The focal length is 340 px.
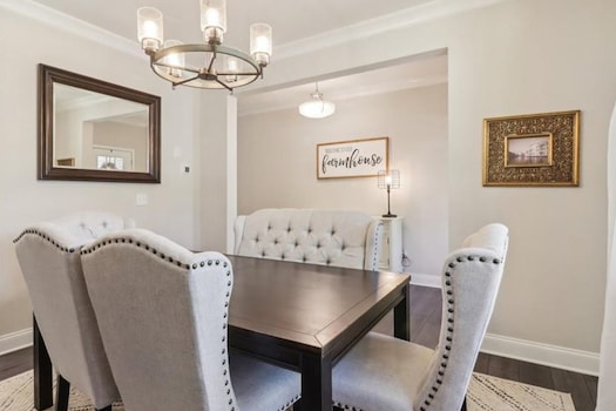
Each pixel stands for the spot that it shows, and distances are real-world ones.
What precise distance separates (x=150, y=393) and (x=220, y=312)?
383 millimetres

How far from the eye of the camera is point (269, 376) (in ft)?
3.98

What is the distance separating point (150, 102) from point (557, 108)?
10.8 feet

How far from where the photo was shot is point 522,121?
2.36m

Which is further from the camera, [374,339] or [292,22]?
[292,22]

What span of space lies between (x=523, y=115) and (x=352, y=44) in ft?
4.58

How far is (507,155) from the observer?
241cm

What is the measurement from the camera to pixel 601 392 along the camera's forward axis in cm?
163

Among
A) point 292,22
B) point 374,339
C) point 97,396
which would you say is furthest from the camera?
point 292,22

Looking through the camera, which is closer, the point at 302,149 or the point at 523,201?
the point at 523,201

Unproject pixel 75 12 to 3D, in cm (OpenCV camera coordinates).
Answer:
(-178, -148, 250)

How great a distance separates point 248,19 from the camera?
267 centimetres

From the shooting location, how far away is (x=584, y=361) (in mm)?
2253

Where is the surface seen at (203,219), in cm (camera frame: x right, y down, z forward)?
(-117, 15, 377)

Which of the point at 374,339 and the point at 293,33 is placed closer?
the point at 374,339

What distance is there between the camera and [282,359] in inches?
38.6

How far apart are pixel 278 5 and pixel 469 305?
2.40 metres

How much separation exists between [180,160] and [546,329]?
3.43 m

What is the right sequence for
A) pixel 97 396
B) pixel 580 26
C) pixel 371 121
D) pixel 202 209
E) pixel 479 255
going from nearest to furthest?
pixel 479 255
pixel 97 396
pixel 580 26
pixel 202 209
pixel 371 121

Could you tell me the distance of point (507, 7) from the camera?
7.84 feet

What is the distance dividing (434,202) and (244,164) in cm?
292

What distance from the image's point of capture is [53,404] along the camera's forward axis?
1.74 m

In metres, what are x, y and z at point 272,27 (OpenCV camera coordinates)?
(-0.29, -1.45, 2.79)
